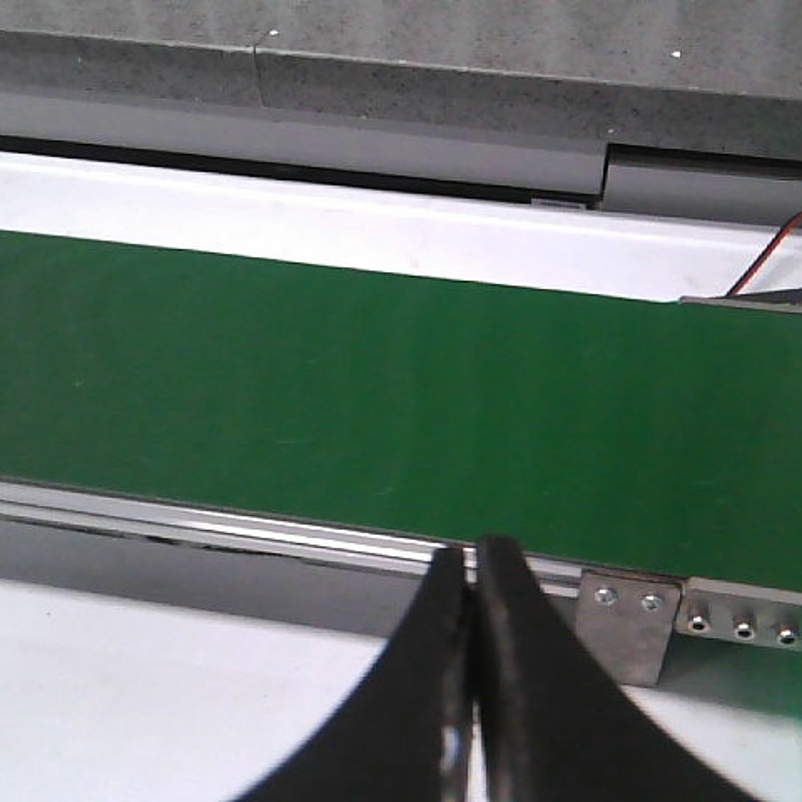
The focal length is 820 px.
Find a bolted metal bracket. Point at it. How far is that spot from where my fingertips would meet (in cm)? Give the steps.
Where the fingertips would meet: at (484, 605), depth ≈ 11.7 cm
Bolted metal bracket: at (627, 610), depth ≈ 28.9 cm
Ahead = object depth − fingertip depth = 28.9 − 11.7 = 17.2 cm
Right of the fingertips ≈ 5.1 cm
Down from the fingertips ≈ 4.8 cm
Distance = √(ahead² + right² + down²) = √(17.2² + 5.1² + 4.8²) = 18.6 cm
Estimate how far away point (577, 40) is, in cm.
50.3
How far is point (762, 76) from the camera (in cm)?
46.7
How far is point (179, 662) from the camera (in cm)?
33.8
